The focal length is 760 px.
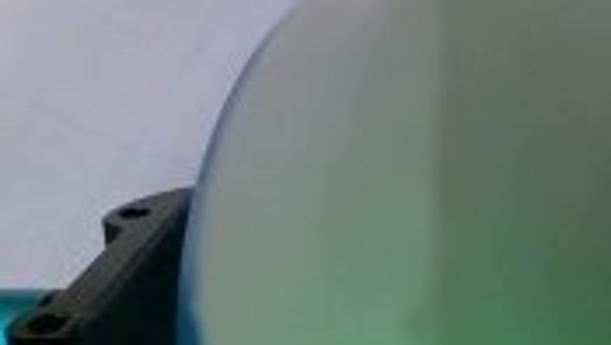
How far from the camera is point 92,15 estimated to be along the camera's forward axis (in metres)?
0.252

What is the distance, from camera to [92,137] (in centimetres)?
23.8

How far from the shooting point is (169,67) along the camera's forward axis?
0.795 ft

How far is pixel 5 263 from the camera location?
22.8 cm

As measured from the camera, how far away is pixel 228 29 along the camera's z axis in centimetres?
24.4
